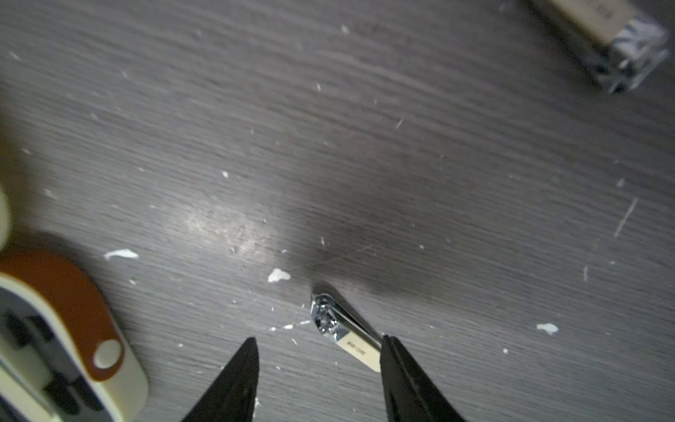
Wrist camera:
the small clipper at pixel column 338, row 326 offset left or right (cm; positive means left) = -0.4
